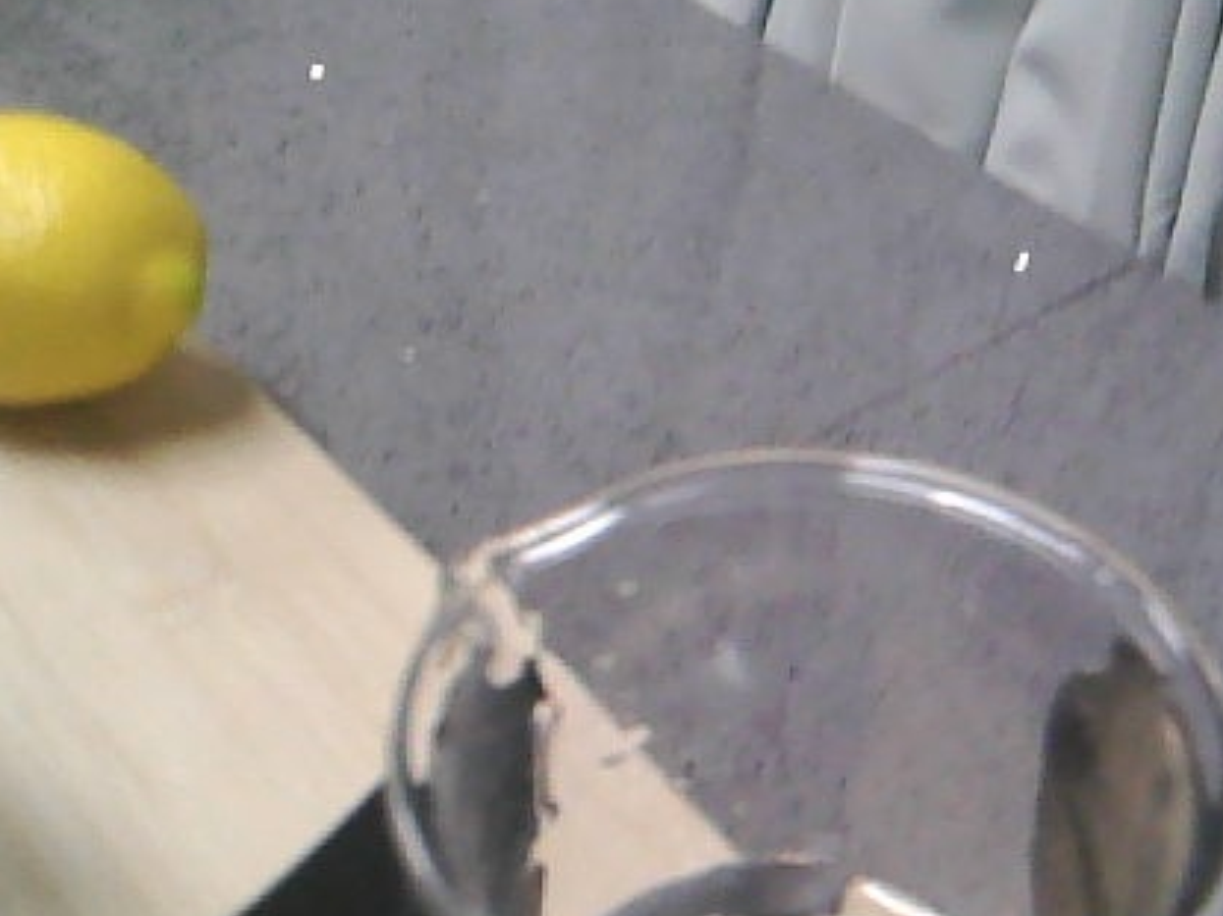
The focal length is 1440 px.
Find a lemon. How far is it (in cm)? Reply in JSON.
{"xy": [27, 254], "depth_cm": 29.4}
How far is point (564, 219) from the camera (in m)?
0.488
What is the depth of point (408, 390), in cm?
39.8
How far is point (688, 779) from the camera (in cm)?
10.6
